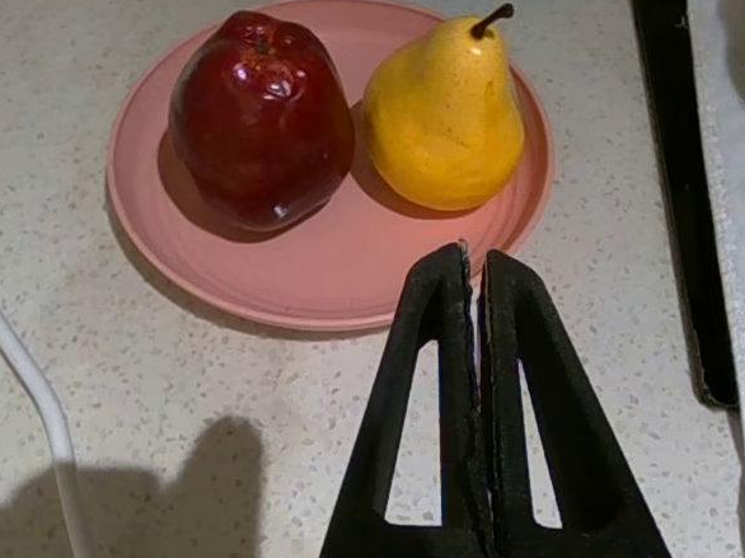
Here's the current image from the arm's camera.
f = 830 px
Edge to edge, how wide is the red apple at 259,121? Reply in plain English.
Answer: Close to 6.5 cm.
Edge to edge, how wide is the yellow pear at 440,95? Reply in plain English.
Answer: Close to 6.2 cm.
What's the depth of the yellow pear at 440,95 in this frame? Reply in plain English.
Answer: The yellow pear at 440,95 sits about 31.0 cm away.
Who is nearer to the camera, the red apple at 259,121 or the pink plate at 310,276? Reply in plain English.
Answer: That would be the red apple.
